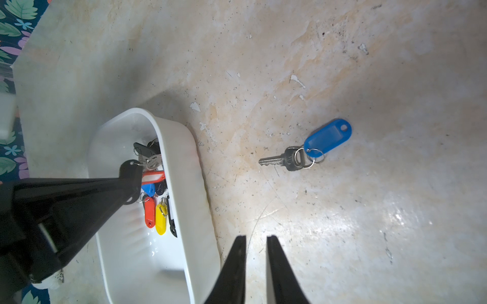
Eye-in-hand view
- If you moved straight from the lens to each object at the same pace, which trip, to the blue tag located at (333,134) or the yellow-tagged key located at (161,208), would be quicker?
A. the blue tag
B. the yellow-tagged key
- A
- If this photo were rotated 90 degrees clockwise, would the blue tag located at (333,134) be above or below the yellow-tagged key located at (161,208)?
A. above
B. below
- B
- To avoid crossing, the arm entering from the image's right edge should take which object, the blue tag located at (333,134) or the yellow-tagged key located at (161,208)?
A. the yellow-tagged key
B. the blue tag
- B
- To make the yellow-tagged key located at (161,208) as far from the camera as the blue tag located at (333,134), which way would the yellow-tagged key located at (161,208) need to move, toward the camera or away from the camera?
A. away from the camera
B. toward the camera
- B
